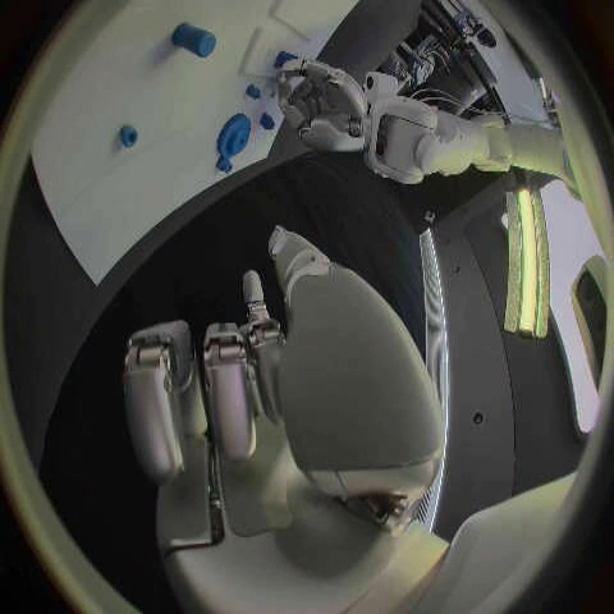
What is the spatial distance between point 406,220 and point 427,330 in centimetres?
133.7

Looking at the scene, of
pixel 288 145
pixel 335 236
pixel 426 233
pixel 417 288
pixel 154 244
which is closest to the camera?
pixel 154 244

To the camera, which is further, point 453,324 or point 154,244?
point 453,324

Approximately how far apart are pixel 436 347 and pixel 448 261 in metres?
0.957

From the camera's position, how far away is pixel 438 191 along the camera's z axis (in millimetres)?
1824

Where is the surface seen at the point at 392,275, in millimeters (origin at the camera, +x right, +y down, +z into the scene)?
(775, -219, 1359)

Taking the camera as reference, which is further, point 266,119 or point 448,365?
point 448,365

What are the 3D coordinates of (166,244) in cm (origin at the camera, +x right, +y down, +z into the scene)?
(-24.0, -8.9, 24.2)

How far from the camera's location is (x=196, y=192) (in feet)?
0.736

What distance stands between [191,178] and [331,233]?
3.144 feet

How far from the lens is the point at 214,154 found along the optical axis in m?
0.199

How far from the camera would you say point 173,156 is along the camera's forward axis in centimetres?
13.8

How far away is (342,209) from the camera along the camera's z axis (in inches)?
47.41

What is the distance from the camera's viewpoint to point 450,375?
1.068 meters

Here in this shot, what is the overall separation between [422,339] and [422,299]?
416 millimetres

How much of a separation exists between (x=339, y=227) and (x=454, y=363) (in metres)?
1.322

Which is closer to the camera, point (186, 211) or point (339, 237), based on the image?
point (186, 211)

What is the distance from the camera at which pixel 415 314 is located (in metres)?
1.435

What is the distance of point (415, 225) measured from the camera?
7.410ft

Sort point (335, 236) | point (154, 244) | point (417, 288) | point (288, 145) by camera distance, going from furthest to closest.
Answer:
point (417, 288), point (335, 236), point (288, 145), point (154, 244)

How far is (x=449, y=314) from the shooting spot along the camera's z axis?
133.0cm

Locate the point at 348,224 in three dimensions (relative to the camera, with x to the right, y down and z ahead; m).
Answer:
(0.342, -0.490, 1.189)

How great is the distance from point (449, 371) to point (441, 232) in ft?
5.536
